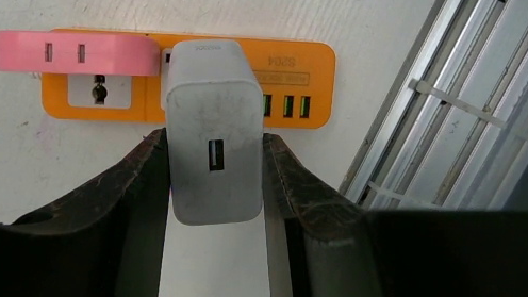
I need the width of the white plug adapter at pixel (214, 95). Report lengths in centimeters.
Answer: 3.1 centimeters
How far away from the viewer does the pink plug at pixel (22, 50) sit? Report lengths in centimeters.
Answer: 16.4 centimeters
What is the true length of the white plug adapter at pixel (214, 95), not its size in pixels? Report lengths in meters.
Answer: 0.071 meters
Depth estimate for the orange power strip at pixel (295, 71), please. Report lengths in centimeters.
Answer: 23.1 centimeters
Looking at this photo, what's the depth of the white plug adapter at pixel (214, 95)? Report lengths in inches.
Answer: 5.2 inches
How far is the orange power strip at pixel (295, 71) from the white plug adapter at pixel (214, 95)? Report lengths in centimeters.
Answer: 10.7 centimeters
